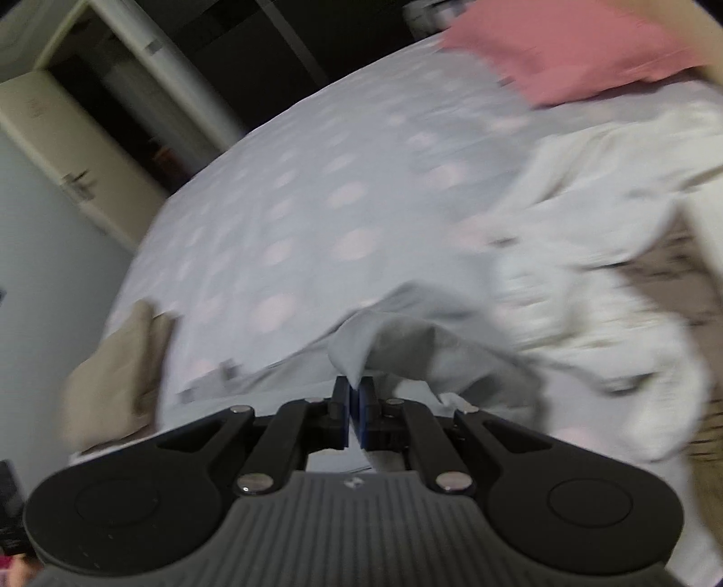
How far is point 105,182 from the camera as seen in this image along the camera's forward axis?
1779 millimetres

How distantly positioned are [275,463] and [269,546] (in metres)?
0.024

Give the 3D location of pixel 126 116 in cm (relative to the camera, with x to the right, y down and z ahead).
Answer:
(-252.4, -205.4, 263.0)

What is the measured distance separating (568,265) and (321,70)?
2.218m

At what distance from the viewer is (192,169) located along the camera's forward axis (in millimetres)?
3244

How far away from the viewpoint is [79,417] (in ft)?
1.888

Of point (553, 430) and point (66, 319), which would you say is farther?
point (66, 319)

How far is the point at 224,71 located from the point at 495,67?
1921 millimetres

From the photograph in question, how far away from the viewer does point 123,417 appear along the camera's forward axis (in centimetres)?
49.3

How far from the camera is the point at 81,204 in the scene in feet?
5.005

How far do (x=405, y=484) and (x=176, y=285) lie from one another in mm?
888

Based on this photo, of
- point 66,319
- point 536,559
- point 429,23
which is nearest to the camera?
point 536,559

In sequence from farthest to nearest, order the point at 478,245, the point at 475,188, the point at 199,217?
1. the point at 199,217
2. the point at 475,188
3. the point at 478,245

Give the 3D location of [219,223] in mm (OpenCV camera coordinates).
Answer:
(-380, -224, 865)

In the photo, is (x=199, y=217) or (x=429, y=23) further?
(x=429, y=23)

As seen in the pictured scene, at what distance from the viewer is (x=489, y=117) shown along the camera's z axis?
1.813 feet

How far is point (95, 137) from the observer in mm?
1771

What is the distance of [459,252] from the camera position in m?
0.413

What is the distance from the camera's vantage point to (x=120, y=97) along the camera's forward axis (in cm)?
242.7

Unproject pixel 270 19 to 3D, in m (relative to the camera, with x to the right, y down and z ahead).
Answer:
(-0.546, -1.799, 1.515)

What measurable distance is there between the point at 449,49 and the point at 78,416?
152.5 cm

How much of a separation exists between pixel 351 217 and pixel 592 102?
52.4 cm

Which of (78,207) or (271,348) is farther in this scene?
(78,207)
